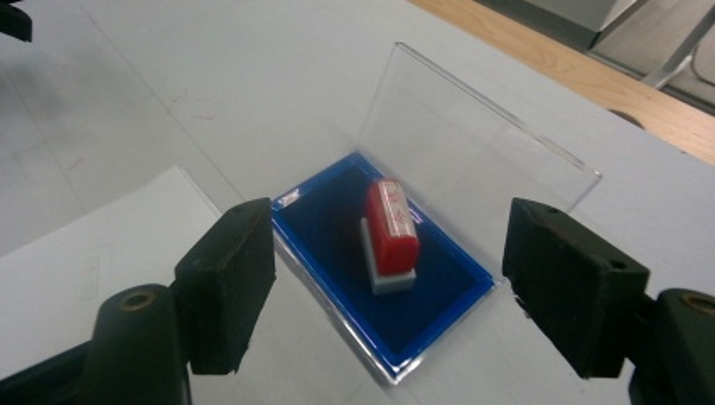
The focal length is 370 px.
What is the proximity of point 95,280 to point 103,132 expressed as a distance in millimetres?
141

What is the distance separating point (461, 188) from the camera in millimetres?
274

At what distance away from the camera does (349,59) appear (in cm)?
36.3

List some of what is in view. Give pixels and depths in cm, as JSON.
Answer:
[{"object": "stamp", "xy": [392, 232], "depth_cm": 17.3}]

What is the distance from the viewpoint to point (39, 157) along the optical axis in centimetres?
28.6

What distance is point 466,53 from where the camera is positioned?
0.374 meters

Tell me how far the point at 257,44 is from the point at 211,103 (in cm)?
9.5

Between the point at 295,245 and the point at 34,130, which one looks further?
the point at 34,130

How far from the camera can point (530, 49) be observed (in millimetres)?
409

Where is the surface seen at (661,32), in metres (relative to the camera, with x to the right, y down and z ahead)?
(1.321, -0.732, 1.578)

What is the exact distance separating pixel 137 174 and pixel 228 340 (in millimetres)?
256

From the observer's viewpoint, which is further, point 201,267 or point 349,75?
point 349,75

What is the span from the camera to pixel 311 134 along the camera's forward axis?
11.96 inches

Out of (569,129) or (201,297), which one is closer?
(201,297)

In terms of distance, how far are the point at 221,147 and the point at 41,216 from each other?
0.131 m

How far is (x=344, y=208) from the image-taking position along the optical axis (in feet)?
0.803

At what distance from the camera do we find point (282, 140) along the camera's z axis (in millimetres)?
299

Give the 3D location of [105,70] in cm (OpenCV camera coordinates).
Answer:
(-24.1, -12.7, 34.9)
